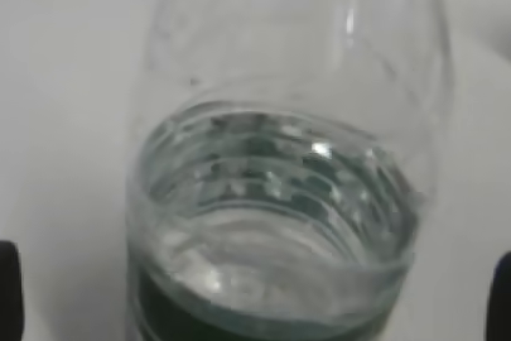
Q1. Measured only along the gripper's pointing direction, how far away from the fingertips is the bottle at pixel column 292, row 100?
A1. 18.4 cm along the approach axis.

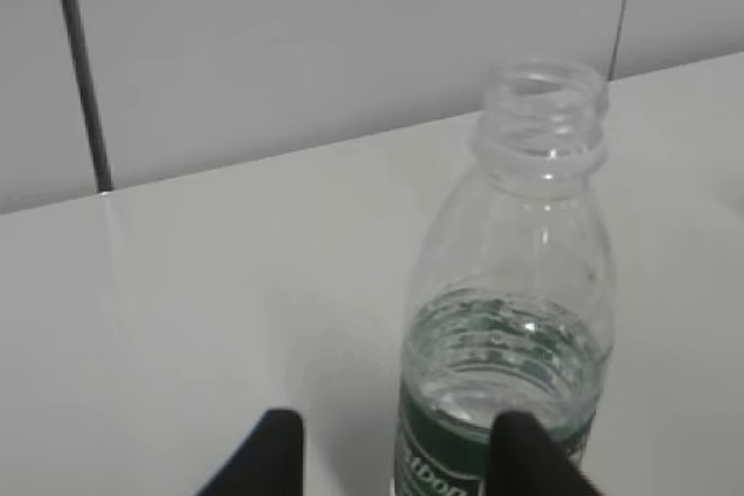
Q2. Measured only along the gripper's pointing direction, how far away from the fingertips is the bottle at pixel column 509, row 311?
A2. 8.6 cm along the approach axis.

